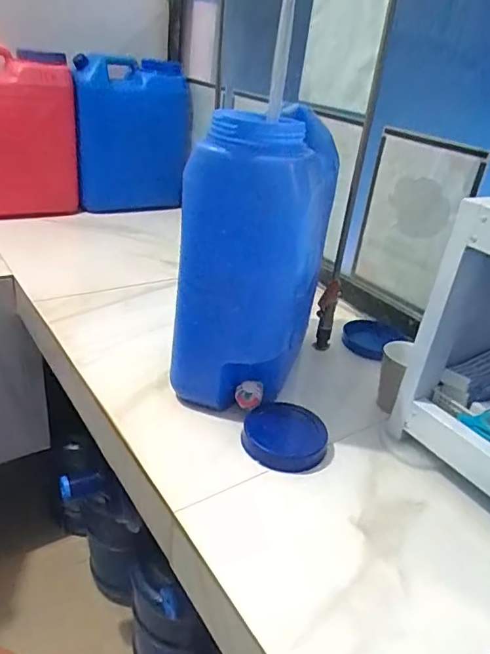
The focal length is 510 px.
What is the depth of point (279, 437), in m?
0.710
